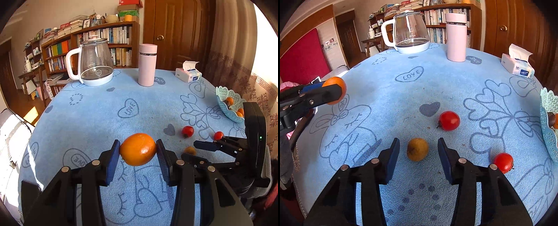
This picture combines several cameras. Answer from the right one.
Compared to 1.2 cm, is the small yellow-brown fruit seen at <417, 149> wider? Answer in JSON. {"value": true}
Could you estimate how far the small yellow-brown fruit seen at <417, 149> is from the camera? Use cm. Round it. Answer in JSON. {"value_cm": 11}
